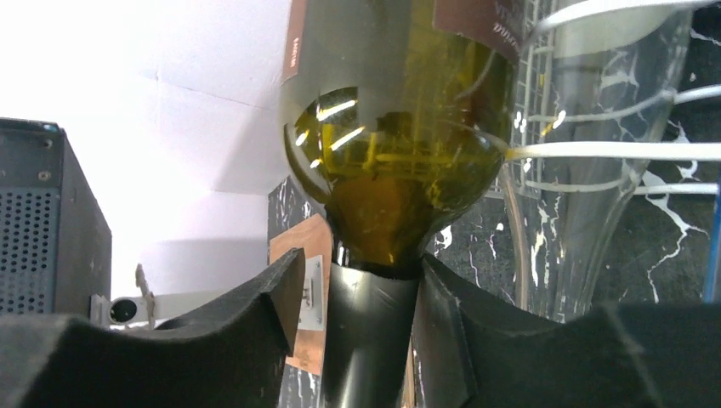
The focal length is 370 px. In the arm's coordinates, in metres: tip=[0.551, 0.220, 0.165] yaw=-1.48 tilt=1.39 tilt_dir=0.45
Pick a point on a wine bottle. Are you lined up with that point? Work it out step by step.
Wine bottle: at (396, 88)
Spot straight below the gripper: (573, 272)
Error right in the image ≈ 0.068 m (measured parallel to the ground, though from here the point appears left of the landing spot)
Error up in the image ≈ 0.028 m
Image right, in the arm's axes = (cos(yaw), sin(yaw)) = (cos(-1.48), sin(-1.48)) = (0.091, -0.996)
Image up, in the arm's axes = (-sin(yaw), cos(yaw)) = (0.996, 0.091)
Move = error right · image right + error up · image up = 0.068 · (0.091, -0.996) + 0.028 · (0.996, 0.091) = (0.034, -0.065) m
New position = tip + move = (0.551, 0.220) + (0.034, -0.065) = (0.585, 0.155) m
Length of the move = √(0.034² + (-0.065)²) = 0.073 m
Lined up (within 0.02 m)? 0.073 ≥ 0.02, so no
